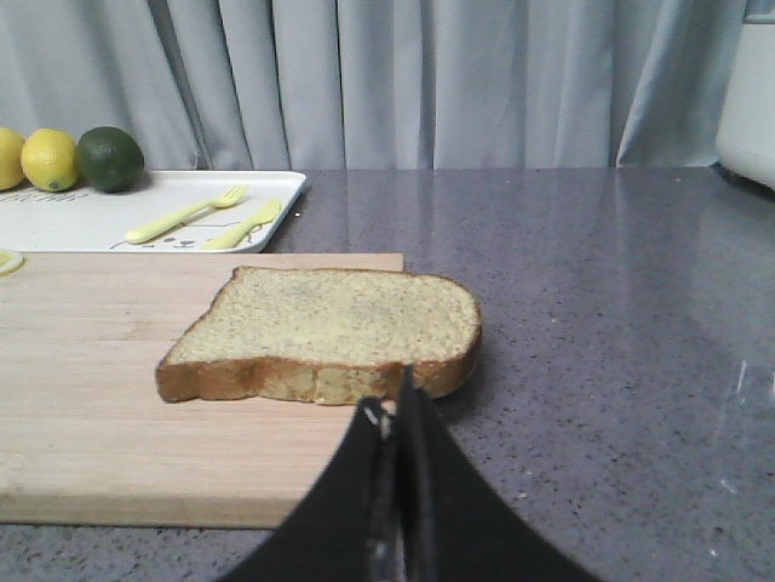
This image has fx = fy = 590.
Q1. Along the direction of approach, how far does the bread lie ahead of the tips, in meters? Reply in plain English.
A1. The bread lies ahead of the gripper tips, along the gripper axis, by 0.155 meters.

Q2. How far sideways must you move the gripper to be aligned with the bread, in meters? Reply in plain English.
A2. In the left-right direction, the bread is displaced from the claw by 0.032 meters left.

